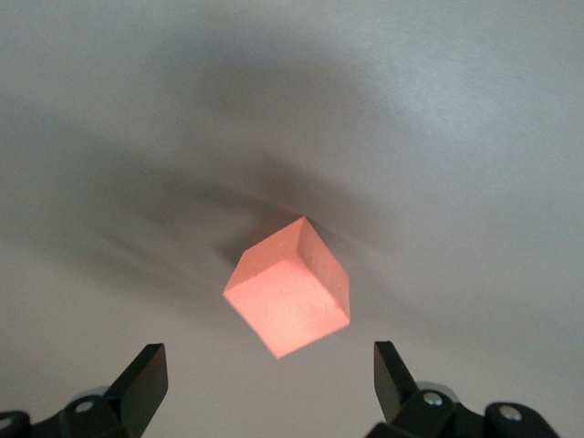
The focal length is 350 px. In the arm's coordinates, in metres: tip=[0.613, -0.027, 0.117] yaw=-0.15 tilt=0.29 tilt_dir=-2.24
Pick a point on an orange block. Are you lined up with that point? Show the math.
Orange block: at (286, 286)
Where the gripper would land: (287, 291)
Offset right in the picture ≈ -0.001 m
Offset up in the picture ≈ 0.004 m
Picture right, in the arm's axes = (cos(yaw), sin(yaw)) = (cos(-0.15), sin(-0.15)) = (0.989, -0.149)
Picture up, in the arm's axes = (-sin(yaw), cos(yaw)) = (0.149, 0.989)
Move = offset right · picture right + offset up · picture up = -0.001 · (0.989, -0.149) + 0.004 · (0.149, 0.989) = (0.000, 0.004) m
Goal = tip + move = (0.613, -0.027) + (0.000, 0.004) = (0.613, -0.023) m
Length of the move = √(0.000² + 0.004²) = 0.004 m
Lined up (within 0.02 m)? 0.004 < 0.02, so yes
